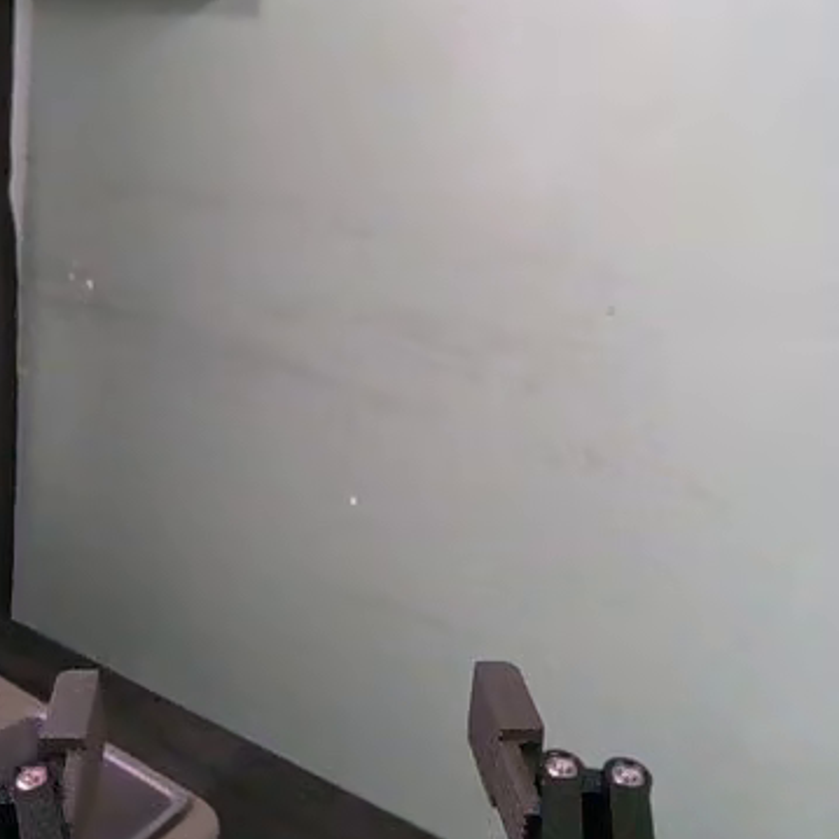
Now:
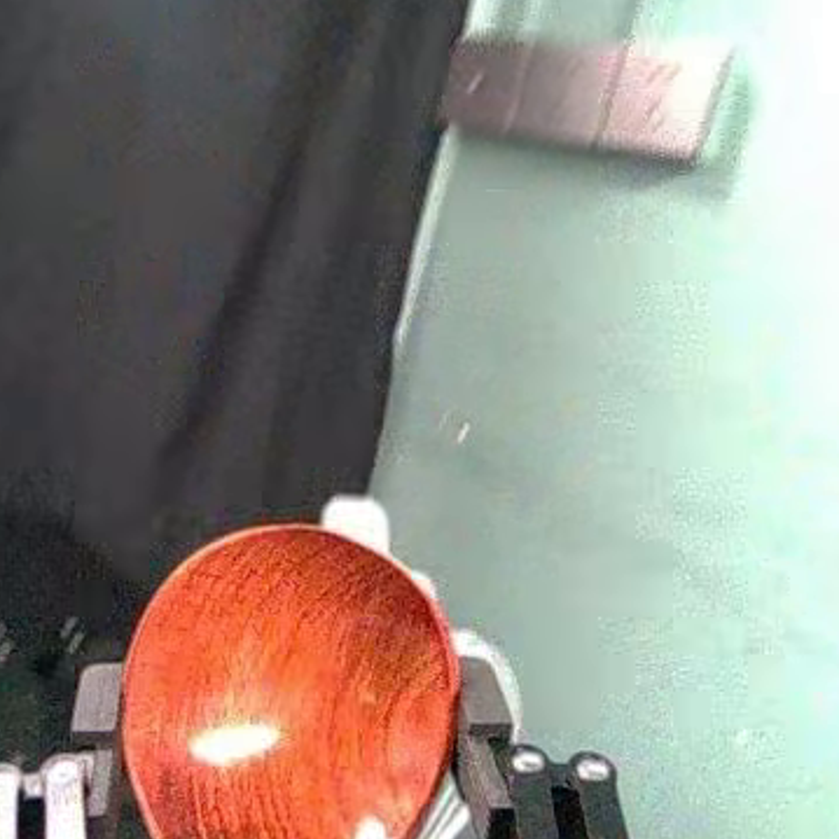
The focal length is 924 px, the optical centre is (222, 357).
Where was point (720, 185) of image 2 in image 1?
[251, 1]
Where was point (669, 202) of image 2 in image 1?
[212, 24]
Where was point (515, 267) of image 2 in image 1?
[102, 110]
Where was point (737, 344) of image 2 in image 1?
[289, 146]
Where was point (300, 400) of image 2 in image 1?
out of view
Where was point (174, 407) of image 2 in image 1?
out of view
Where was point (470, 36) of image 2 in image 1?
out of view
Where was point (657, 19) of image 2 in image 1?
out of view
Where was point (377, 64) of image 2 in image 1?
out of view
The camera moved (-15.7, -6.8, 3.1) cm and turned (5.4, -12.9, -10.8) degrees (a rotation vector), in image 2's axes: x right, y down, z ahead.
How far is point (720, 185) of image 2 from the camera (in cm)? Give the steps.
In image 1: (251, 1)
Lens distortion: small
Without the rotation = (251, 1) rotated by (-5.4, 12.9, 10.8) degrees = (519, 117)
Disparity in x = 519 - 720 = -201 px
Pixels from centre = 519 - 222 = 297 px
Depth = (focal length × move right - pixels from centre × move ahead) / disparity = (924 × (-15.7) - 297 × 3.1) / (-201) = (-14506.8 - 920.7) / (-201) = -15427.5 / (-201) = 76.8 cm
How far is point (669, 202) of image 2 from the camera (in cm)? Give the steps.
In image 1: (212, 24)
Lens distortion: small
Without the rotation = (212, 24) rotated by (-5.4, 12.9, 10.8) degrees = (475, 134)
Disparity in x = 475 - 669 = -194 px
Pixels from centre = 475 - 222 = 253 px
Depth = (focal length × move right - pixels from centre × move ahead) / disparity = (924 × (-15.7) - 253 × 3.1) / (-194) = (-14506.8 - 784.3) / (-194) = -15291.1 / (-194) = 78.8 cm
